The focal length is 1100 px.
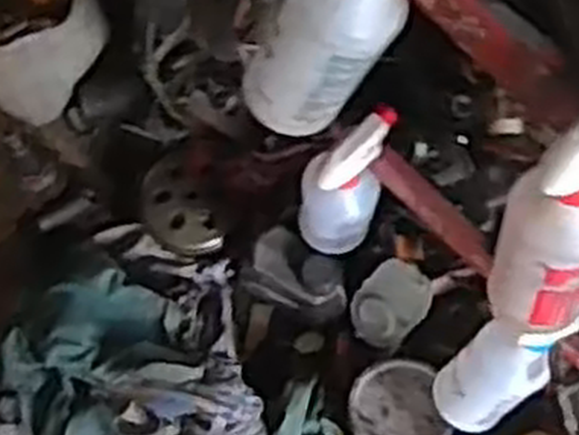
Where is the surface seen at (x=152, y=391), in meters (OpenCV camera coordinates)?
(-0.157, 0.200, 1.240)

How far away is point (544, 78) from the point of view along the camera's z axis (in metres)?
0.71

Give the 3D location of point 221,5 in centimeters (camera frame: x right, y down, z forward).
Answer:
(-5.5, -16.6, 88.6)

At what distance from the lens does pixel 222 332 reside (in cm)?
130.9

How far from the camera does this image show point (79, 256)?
1.35 meters

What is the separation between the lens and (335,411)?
1.32 m

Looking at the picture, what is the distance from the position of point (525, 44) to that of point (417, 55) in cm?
28.7

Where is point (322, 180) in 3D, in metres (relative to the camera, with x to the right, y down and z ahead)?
(0.030, -0.033, 1.008)

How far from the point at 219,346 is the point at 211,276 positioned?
95mm

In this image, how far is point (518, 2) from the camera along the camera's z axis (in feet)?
2.39

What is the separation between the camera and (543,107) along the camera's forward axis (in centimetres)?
72.6

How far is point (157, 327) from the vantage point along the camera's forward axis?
130.1 centimetres

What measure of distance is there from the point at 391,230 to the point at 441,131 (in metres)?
0.35

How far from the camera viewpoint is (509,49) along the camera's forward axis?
2.327ft

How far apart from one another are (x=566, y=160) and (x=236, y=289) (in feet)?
2.63

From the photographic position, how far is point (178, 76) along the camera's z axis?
3.795ft
